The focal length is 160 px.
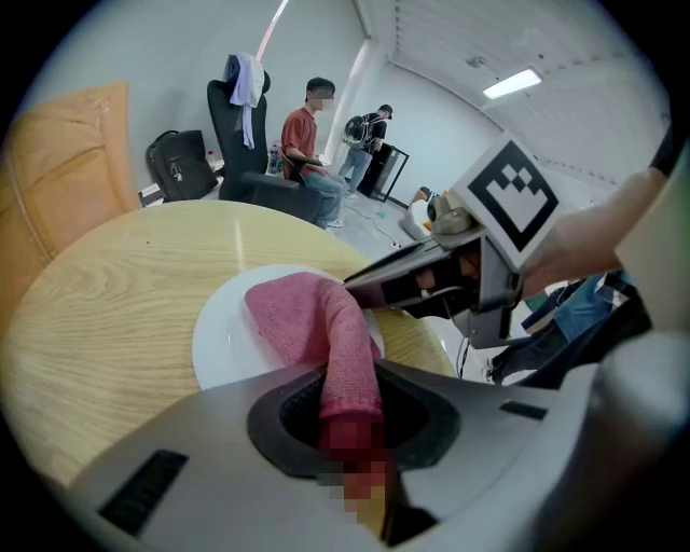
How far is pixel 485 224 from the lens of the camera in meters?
0.078

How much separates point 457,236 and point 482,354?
204.1cm

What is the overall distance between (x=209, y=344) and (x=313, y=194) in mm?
1178

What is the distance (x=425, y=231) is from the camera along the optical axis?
2.130m

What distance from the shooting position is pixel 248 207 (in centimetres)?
24.0

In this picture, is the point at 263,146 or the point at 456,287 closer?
the point at 456,287

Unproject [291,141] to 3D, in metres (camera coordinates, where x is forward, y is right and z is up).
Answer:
(0.928, -0.394, 0.973)

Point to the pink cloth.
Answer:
(323, 323)

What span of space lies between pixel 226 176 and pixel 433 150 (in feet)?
11.575

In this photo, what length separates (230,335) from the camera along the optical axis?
0.347 feet

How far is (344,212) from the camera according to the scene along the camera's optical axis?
2126 millimetres

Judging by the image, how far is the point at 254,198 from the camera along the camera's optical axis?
61.1 cm

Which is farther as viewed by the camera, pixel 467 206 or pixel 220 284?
pixel 220 284

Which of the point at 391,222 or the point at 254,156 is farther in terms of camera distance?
the point at 391,222

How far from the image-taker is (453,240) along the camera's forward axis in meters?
0.099

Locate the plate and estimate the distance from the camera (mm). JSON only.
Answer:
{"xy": [221, 334], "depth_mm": 103}

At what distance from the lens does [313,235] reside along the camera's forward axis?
9.77 inches

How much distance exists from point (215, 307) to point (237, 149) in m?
0.918

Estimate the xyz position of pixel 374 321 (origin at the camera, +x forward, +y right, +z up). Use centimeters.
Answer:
(16.5, 2.9, -4.7)
